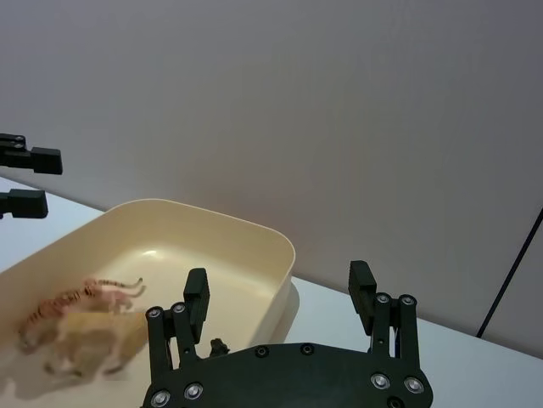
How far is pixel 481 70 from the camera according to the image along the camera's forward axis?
0.827ft

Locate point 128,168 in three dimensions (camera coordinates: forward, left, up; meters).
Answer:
(0.480, 0.205, 0.051)

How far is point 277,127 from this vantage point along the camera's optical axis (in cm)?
34.8

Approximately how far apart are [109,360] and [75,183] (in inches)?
13.34

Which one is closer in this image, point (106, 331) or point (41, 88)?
point (106, 331)

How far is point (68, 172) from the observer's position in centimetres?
54.8

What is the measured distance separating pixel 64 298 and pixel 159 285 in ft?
0.337

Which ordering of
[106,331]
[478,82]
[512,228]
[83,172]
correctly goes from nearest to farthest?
1. [478,82]
2. [512,228]
3. [106,331]
4. [83,172]

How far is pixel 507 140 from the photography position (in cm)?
26.6

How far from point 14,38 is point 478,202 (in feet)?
1.956

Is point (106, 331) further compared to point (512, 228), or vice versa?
point (106, 331)

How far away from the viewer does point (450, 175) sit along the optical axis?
0.298 metres

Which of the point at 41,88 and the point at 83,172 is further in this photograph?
the point at 83,172

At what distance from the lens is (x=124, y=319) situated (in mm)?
359

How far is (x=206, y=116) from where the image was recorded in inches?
14.95

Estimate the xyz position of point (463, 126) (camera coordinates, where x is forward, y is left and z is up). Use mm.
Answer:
(275, -160, 65)

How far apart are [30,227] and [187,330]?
0.495 metres

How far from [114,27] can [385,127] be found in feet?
1.039

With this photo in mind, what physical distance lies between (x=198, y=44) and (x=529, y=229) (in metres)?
0.357

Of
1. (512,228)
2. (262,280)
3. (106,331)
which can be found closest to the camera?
(512,228)

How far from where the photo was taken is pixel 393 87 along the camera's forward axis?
0.284 metres

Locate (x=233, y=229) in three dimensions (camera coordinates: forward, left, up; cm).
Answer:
(41.1, 4.5, -3.1)

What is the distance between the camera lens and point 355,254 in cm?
38.6
